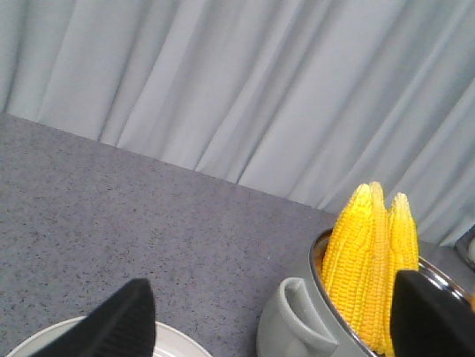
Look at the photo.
1. Counting pixel columns from the left edge, does the corn come before the middle column?
A. yes B. no
B. no
2. If this photo were flipped horizontally, would the corn appear on the right or left side of the gripper?
A. left B. right
A. left
